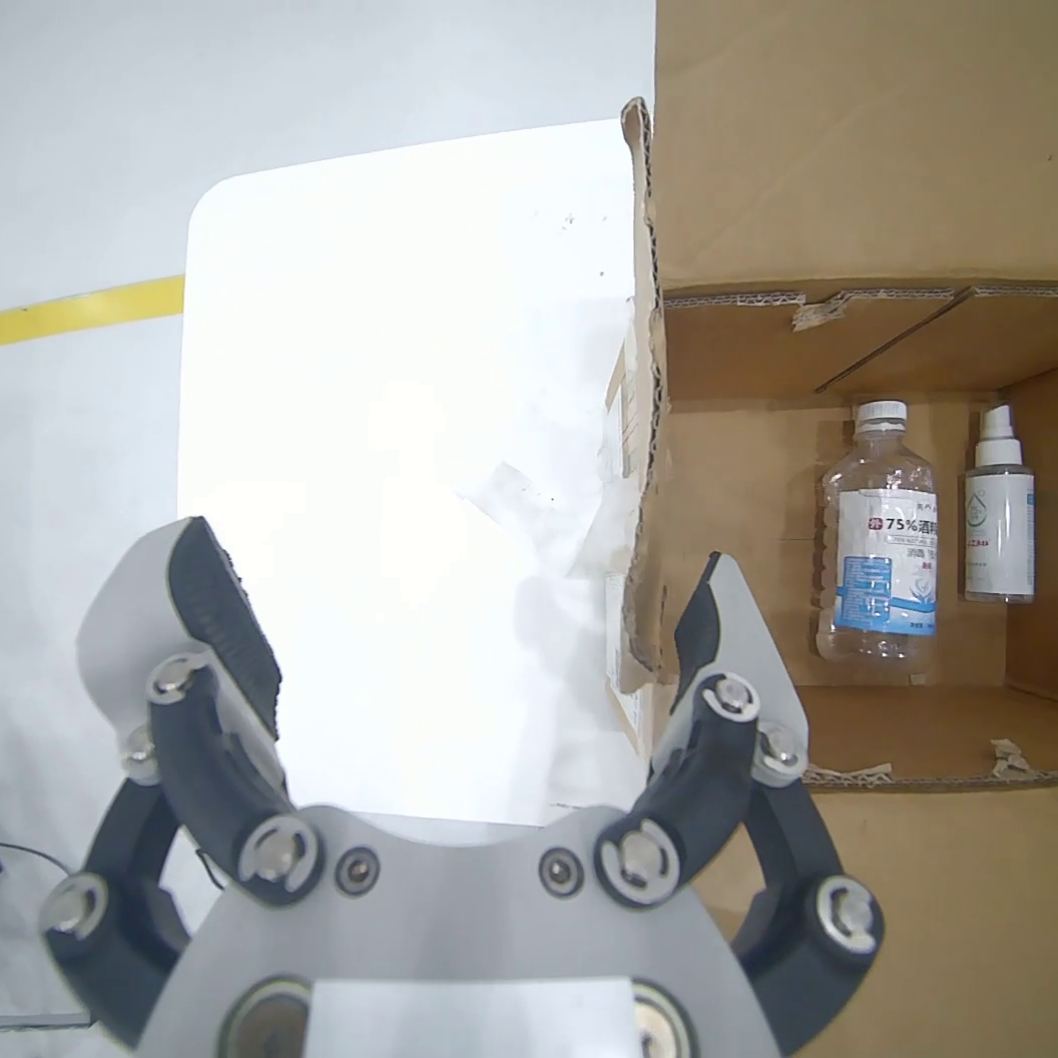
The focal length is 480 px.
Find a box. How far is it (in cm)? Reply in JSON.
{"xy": [876, 199], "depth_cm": 19.8}
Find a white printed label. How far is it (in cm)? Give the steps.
Location: (885, 527)
Edge pixels: (884, 630), (889, 490)
Span in the image = sqrt((889 - 884)^2 + (630 - 490)^2) = 140 px
Actual span ≈ 9.0 cm
Depth = focal length * actual span / span in the image = 480 * 9.0 / 140 = 30.9 cm
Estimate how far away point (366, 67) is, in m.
1.093
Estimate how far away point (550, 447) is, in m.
0.394
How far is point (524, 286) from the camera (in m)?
0.402
